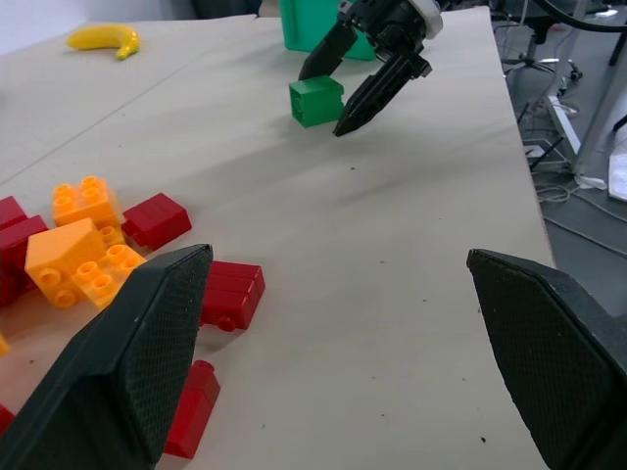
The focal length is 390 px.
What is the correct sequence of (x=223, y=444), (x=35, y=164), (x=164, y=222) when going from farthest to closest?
1. (x=35, y=164)
2. (x=164, y=222)
3. (x=223, y=444)

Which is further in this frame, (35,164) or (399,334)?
(35,164)

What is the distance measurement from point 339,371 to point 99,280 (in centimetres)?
12.7

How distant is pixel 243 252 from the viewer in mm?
229

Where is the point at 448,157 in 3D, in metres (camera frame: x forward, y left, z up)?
(0.293, -0.102, 0.060)

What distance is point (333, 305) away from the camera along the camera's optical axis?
19.4 centimetres

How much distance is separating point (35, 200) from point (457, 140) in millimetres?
335

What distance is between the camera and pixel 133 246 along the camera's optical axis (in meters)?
0.240

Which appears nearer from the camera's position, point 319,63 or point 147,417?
point 147,417

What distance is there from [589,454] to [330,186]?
22.4 cm

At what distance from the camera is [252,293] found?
0.193 metres

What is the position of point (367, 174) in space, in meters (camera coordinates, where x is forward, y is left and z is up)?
(0.280, -0.039, 0.045)

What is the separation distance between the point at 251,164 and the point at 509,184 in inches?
7.50

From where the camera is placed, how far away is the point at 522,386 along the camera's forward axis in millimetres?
77

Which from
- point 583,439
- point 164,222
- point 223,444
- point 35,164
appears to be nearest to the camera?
point 583,439

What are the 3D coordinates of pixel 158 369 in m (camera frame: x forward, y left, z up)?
(0.067, 0.027, -0.023)

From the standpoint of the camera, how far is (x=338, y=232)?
23.3 centimetres

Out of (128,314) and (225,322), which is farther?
(225,322)

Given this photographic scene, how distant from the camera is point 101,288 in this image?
18.9cm

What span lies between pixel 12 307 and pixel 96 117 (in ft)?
0.909

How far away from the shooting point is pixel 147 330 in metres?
0.063

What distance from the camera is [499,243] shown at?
0.723 feet

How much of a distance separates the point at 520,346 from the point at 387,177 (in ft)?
0.677
